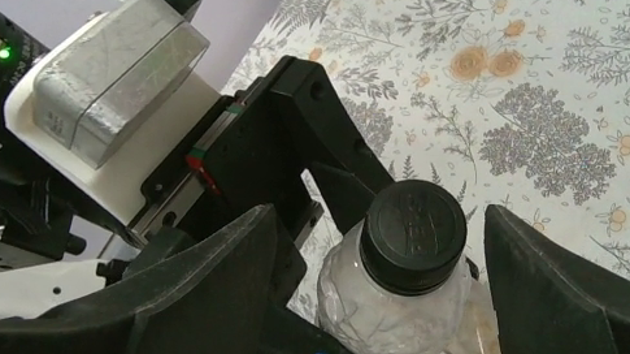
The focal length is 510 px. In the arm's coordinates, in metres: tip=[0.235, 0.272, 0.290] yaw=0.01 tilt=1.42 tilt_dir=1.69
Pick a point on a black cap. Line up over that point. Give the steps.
Black cap: at (413, 238)
Spot straight below the gripper: (378, 218)
Offset right in the image ≈ 0.010 m
Offset up in the image ≈ -0.008 m
Image right, in the arm's axes = (cos(yaw), sin(yaw)) = (cos(0.01), sin(0.01)) = (1.000, 0.010)
Image up, in the arm's axes = (-sin(yaw), cos(yaw)) = (-0.010, 1.000)
Move = offset right × image right + offset up × image up = 0.010 × (1.000, 0.010) + (-0.008) × (-0.010, 1.000) = (0.010, -0.008) m
Target = tip + move = (0.235, 0.272) + (0.010, -0.008) = (0.245, 0.264) m
Distance to move = √(0.010² + (-0.008)²) = 0.013 m
Lined up to begin with (within 0.02 m)? 0.013 < 0.02, so yes
